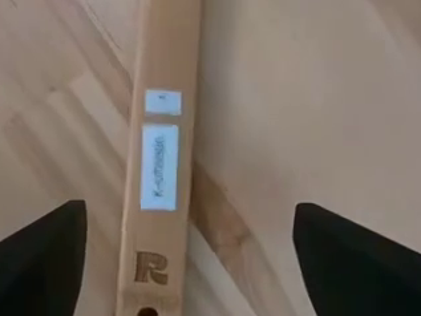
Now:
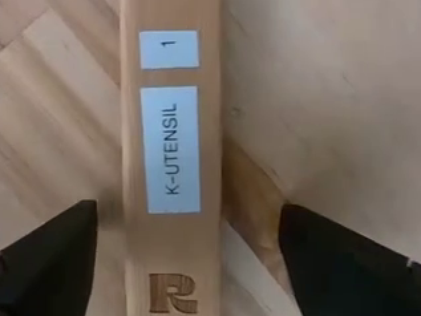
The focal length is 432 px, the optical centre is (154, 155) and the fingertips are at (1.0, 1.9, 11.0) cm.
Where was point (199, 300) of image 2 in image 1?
[170, 275]
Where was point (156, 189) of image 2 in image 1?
[147, 191]
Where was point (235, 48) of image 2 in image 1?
[202, 106]
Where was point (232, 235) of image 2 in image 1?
[195, 232]
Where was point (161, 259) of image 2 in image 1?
[145, 242]
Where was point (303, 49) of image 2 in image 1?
[244, 112]
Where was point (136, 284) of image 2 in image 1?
[126, 258]
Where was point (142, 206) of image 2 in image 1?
[137, 203]
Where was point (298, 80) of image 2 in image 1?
[244, 129]
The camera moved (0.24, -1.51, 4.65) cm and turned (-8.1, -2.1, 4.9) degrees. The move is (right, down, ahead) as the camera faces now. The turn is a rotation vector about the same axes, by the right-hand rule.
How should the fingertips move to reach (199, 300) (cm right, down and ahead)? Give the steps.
In image 1: (170, 275)
Lens distortion: small
Corrected for the turn = (170, 275) rotated by (8.1, 2.1, -4.9) degrees = (193, 209)
Shift in y = 209 − 300 = -91 px
Pixels from centre = 209 − 155 = 54 px
Depth = (focal length × move down − pixels from centre × move ahead) ÷ shift = (432 × (-1.51) − 54 × 4.65) ÷ (-91) = (-652.32 − 251.1) ÷ (-91) = -903.42 ÷ (-91) = 9.9 cm
Right of the camera = (x − centre x) × depth ÷ focal length = (199 − 154) × 9.9 ÷ 432 = 1.0 cm
Down from the camera = (y − centre y) × depth ÷ focal length = (300 − 155) × 9.9 ÷ 432 = 3.3 cm
Offset = (right, down, depth) − fingertips = (1.0, 3.3, 9.9) − (1.0, 1.9, 11.0) = (0.0, 1.4, -1.1) cm
Would closing now pinch that exact spot? maybe
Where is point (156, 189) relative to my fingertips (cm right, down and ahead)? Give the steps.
In image 1: (147, 191)
Lens distortion: small
Corrected for the turn = (147, 191) rotated by (8.1, 2.1, -4.9) degrees = (163, 130)
Shift in y = 130 − 189 = -59 px
Pixels from centre = 130 − 155 = -25 px
Depth = (focal length × move down − pixels from centre × move ahead) ÷ shift = (432 × (-1.51) − (-25) × 4.65) ÷ (-59) = (-652.32 − (-116.25)) ÷ (-59) = -536.07 ÷ (-59) = 9.1 cm
Right of the camera = (x − centre x) × depth ÷ focal length = (156 − 154) × 9.1 ÷ 432 = 0.0 cm
Down from the camera = (y − centre y) × depth ÷ focal length = (189 − 155) × 9.1 ÷ 432 = 0.7 cm
Offset = (right, down, depth) − fingertips = (0.0, 0.7, 9.1) − (1.0, 1.9, 11.0) = (-1.0, -1.2, -1.9) cm
Would closing now pinch that exact spot? maybe
